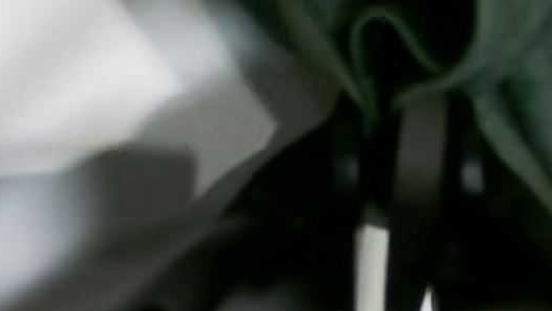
Input: Tell me how far into the scene the surface at <242, 147> sits, measured from the camera. Report lengths in centimetres. No need to be exact.
Output: about 13 centimetres
Input: Guess how far the surface at <97, 206> is from the lens. Report lengths in centimetres. No need to be exact.
Output: about 12 centimetres
Input: Camera distance of the surface at <130, 252>, in centimetres? No need to be exact.
Output: about 13 centimetres
Input: The surface at <196, 108> — depth, in centimetres? No need to be exact.
Output: about 12 centimetres
Input: Work out how far the surface at <301, 117> is from the camera's viewpoint. Report lengths in centimetres. No need to be exact.
Output: about 13 centimetres
Input: What's the straight distance from the surface at <196, 108> over to the surface at <130, 252>, in centimetres? No need to be exact.
Output: about 3 centimetres
Input: Need depth of the surface at <205, 72> from the camera. Report lengths in centimetres. No need to be exact.
Output: about 12 centimetres
